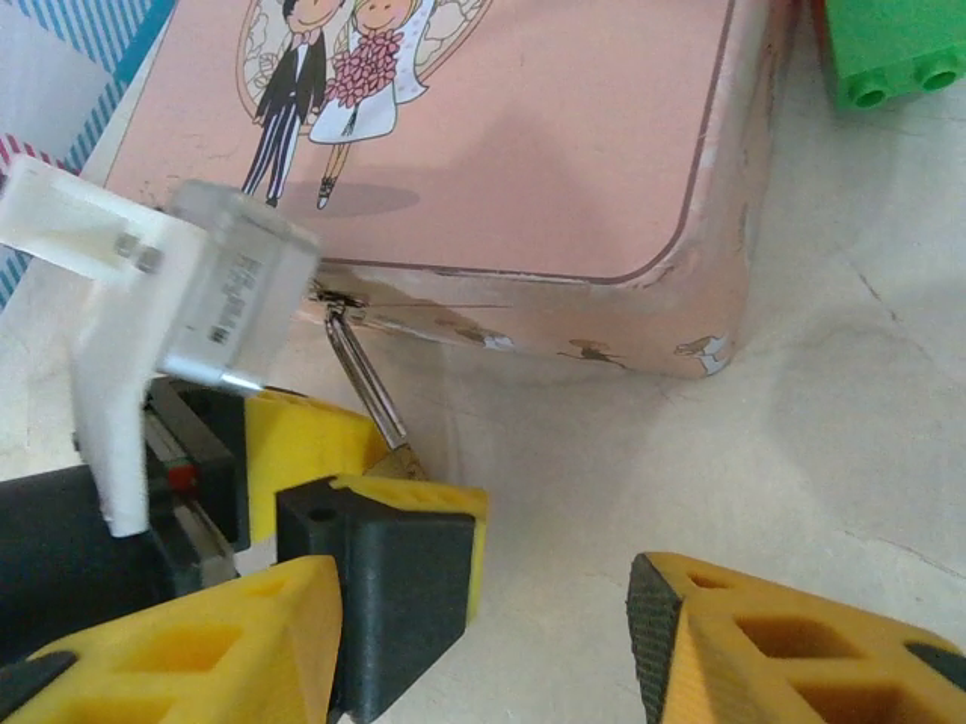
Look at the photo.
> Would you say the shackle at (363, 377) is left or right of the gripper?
Left
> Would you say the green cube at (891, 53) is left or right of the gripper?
Right
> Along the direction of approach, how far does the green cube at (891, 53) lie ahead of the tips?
Approx. 11.7 cm
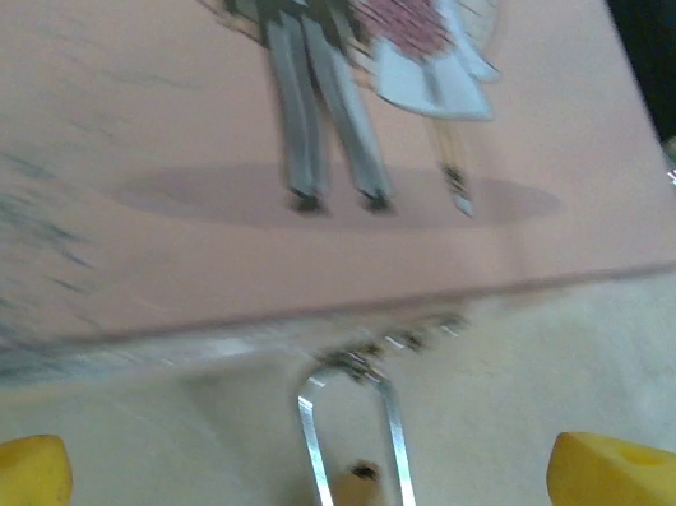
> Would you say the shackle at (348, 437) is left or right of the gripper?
Right
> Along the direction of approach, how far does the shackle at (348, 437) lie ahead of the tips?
Approx. 6.1 cm
